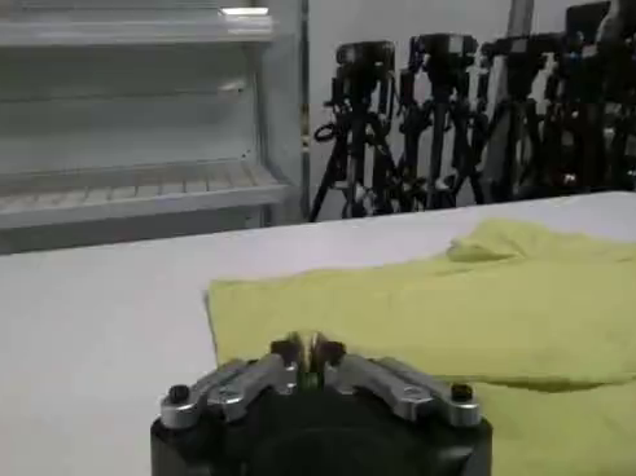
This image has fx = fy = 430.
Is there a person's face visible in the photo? No, there is not.
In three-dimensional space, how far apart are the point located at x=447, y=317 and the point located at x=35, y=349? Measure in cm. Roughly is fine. 33
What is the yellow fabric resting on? The yellow fabric is resting on a white tabletop.
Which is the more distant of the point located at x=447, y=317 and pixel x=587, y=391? point located at x=447, y=317
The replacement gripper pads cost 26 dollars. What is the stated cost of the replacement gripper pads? 26 dollars
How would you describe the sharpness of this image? The image is somewhat soft and blurry, with little fine detail visible.
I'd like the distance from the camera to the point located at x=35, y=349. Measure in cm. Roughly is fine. 31
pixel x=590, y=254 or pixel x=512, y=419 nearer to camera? pixel x=512, y=419
